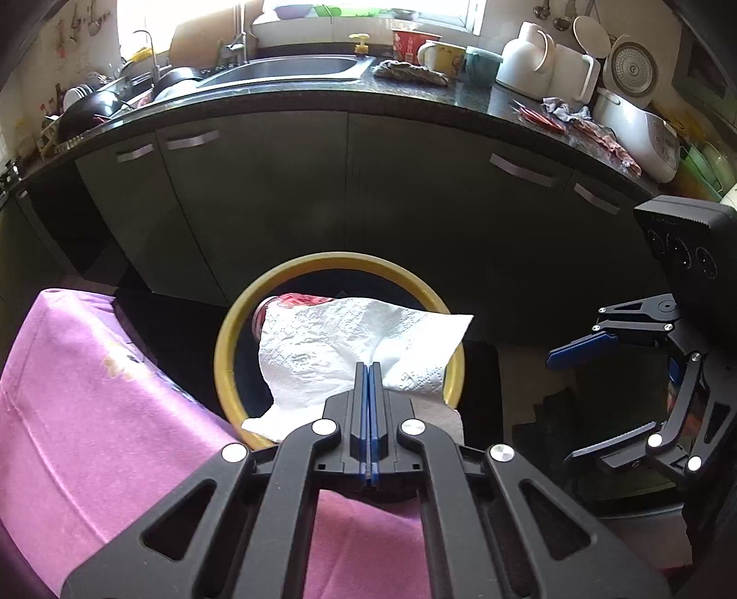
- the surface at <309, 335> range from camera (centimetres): 15
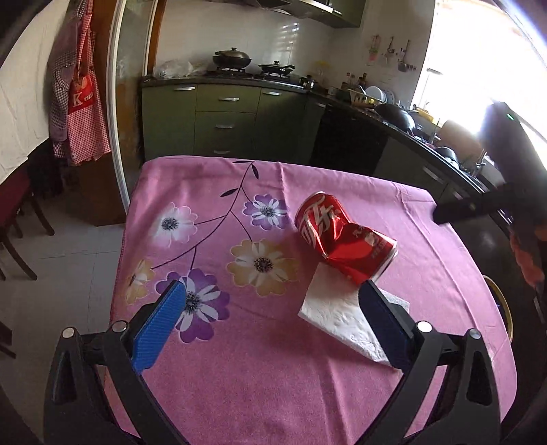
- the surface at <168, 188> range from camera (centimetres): 27
